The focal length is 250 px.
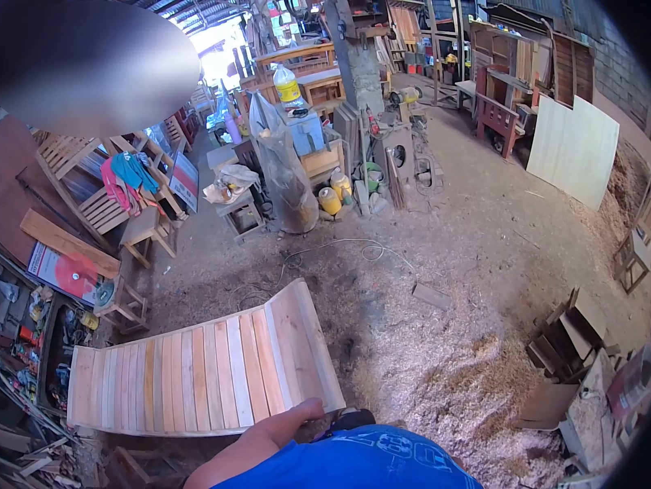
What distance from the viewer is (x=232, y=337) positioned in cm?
112.7

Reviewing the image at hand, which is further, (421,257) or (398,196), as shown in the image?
(398,196)

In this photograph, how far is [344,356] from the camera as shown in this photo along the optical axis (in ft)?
4.561

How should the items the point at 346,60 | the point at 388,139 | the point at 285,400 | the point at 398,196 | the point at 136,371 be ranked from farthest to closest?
the point at 398,196, the point at 388,139, the point at 346,60, the point at 136,371, the point at 285,400

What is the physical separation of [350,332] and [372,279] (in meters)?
0.416

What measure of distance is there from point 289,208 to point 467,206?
1.607 meters

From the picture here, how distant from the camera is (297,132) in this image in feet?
5.379

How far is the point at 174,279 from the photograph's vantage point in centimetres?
201.4

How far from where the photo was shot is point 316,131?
1699 millimetres

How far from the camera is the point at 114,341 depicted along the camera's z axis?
166.8cm

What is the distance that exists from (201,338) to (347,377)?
2.776 feet

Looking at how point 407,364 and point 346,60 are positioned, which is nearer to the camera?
point 407,364

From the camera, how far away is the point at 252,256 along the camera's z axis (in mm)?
2057

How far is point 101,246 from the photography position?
7.029 ft

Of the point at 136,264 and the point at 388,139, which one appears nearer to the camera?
the point at 388,139

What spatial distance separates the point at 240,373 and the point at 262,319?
0.960 feet

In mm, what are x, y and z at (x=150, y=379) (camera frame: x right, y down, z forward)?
(-963, 765, 1000)

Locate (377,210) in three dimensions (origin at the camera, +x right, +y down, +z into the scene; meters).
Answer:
(0.433, -0.283, 2.038)

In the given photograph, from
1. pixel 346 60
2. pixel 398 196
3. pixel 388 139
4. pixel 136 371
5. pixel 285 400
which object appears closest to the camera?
pixel 285 400

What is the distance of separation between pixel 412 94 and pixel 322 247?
155.6cm

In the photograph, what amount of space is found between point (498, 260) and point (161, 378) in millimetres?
2450

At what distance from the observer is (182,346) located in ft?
3.674

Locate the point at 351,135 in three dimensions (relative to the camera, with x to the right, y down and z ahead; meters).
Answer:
(0.233, -0.924, 1.998)
